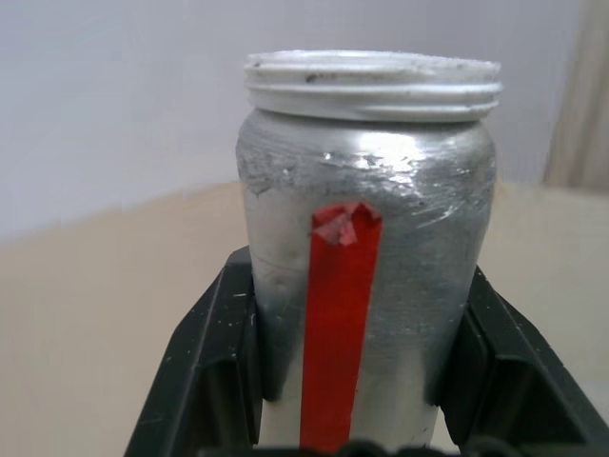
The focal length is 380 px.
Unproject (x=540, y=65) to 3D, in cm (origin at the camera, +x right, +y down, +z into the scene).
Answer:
(52.2, -36.7, 82.1)

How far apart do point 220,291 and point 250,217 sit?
0.66 inches

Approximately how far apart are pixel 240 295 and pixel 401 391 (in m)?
0.034

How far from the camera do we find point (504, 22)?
30.91 inches

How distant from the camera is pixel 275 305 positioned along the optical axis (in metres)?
0.064

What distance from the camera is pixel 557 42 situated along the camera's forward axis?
814mm

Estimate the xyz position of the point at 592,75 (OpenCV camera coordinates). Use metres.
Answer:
(0.635, -0.342, 0.817)

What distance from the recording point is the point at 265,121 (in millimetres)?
61

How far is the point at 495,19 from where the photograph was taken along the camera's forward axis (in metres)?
0.780

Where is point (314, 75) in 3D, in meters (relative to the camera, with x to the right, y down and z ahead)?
(0.001, -0.022, 0.054)

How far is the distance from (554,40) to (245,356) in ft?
3.385

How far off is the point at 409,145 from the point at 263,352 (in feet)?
0.150

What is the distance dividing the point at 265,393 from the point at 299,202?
0.136 feet

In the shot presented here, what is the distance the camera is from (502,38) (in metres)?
0.794

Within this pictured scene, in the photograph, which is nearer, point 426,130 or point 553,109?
point 426,130

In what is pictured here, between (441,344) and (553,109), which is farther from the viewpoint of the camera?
(553,109)

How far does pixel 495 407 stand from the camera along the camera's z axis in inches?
2.45

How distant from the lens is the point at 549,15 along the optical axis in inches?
31.27

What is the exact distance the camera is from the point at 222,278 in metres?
0.074

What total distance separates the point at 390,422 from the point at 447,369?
1.4cm
